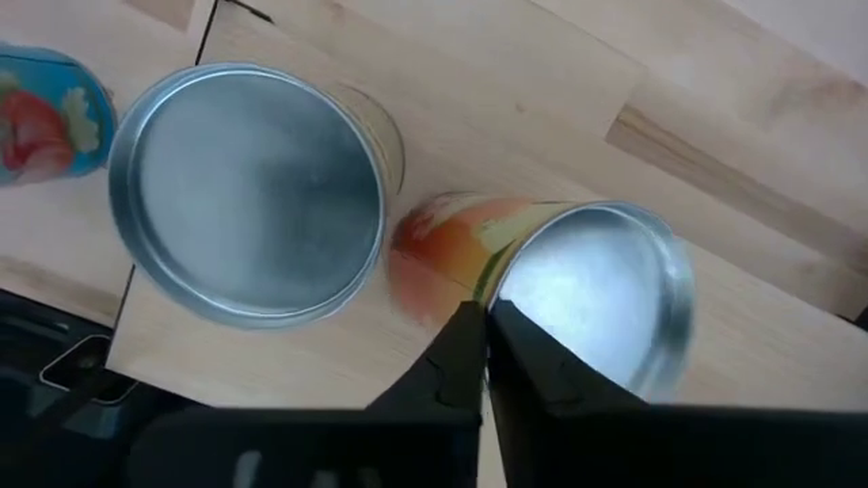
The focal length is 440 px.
How far past the fingertips, in the pointing direction, is the can @ (56, 103)?
117 mm
Does the end effector need a leftward or rightward shift to align with the can @ (56, 103)?
left
